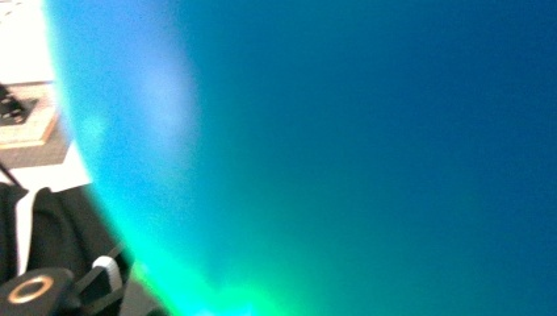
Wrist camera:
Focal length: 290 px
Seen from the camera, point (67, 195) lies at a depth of 37.2 centimetres.
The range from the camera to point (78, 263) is 31.3 centimetres.
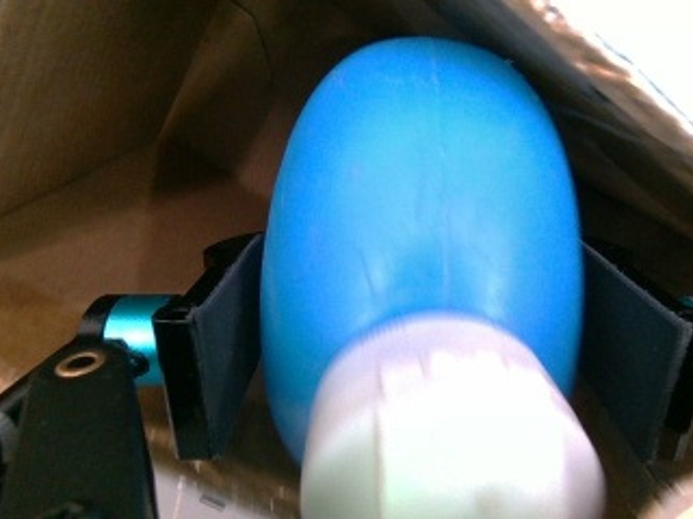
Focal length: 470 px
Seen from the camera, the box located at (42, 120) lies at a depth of 11.1 centimetres.
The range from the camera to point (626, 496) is 8.5 centimetres.
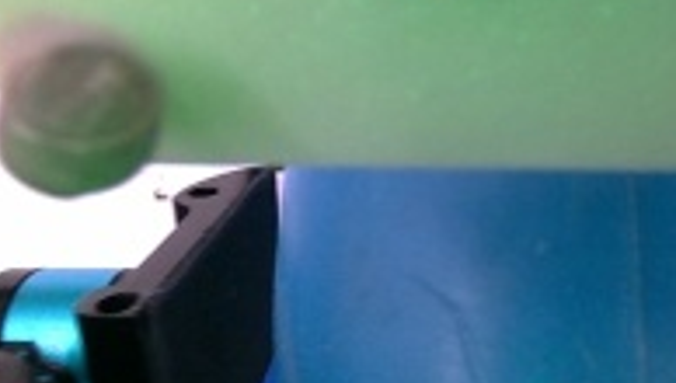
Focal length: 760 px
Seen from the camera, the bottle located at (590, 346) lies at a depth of 5.8 centimetres.
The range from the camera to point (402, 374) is 6.2 centimetres.
